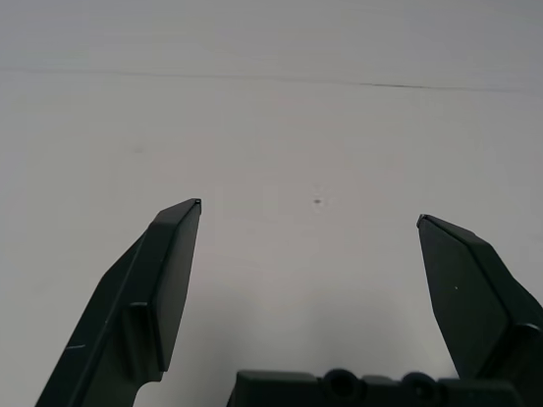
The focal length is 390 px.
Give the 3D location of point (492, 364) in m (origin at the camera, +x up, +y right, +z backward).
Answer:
(-0.035, 0.048, -0.084)

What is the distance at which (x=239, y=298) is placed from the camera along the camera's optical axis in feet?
0.684

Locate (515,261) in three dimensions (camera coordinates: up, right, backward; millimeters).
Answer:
(-35, 148, -233)

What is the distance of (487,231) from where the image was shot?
0.806 ft

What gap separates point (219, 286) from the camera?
0.213 m

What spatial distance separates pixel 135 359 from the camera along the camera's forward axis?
82 millimetres

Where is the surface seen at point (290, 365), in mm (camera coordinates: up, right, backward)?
(-79, 9, -190)

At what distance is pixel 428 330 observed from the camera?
20.1cm

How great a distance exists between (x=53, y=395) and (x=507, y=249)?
0.828 ft

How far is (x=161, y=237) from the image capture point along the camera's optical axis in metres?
0.097

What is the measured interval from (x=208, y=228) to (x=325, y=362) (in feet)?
0.332

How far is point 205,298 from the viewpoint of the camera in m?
0.209

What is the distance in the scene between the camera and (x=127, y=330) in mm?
78

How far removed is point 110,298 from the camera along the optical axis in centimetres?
7.9
